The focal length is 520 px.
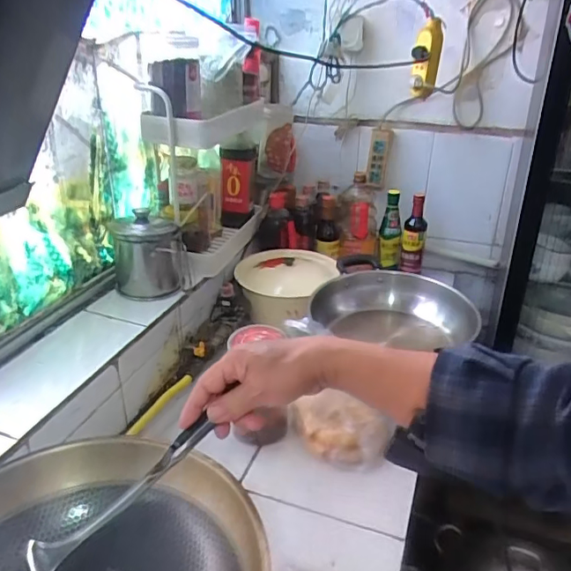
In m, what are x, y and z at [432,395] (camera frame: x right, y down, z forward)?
(0.121, 0.091, 0.429)

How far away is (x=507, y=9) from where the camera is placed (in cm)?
115.2

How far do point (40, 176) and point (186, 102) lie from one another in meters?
0.298

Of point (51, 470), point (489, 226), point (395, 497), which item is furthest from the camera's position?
point (489, 226)

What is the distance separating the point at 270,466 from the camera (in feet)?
2.766

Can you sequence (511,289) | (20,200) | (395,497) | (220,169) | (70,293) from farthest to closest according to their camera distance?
1. (220,169)
2. (511,289)
3. (70,293)
4. (395,497)
5. (20,200)

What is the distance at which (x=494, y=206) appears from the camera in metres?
1.388

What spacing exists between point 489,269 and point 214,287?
0.767 meters

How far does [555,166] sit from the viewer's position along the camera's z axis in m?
0.980

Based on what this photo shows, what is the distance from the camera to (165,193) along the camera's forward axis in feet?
3.582

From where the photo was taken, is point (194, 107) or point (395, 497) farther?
point (194, 107)

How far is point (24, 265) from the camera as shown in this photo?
2.776 feet

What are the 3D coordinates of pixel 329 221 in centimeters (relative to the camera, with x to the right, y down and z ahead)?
(11.7, -16.8, 136.2)

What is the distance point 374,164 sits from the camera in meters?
1.394

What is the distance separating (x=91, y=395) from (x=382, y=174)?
939 mm

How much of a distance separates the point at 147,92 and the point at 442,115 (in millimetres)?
817

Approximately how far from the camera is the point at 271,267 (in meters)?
1.197

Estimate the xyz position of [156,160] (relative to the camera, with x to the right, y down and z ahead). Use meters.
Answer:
(-0.274, -0.265, 1.101)

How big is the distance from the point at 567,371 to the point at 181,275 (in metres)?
0.748

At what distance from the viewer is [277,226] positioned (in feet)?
4.301

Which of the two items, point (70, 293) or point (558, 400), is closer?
point (558, 400)

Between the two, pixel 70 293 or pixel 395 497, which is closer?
pixel 395 497

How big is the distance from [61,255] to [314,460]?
565mm
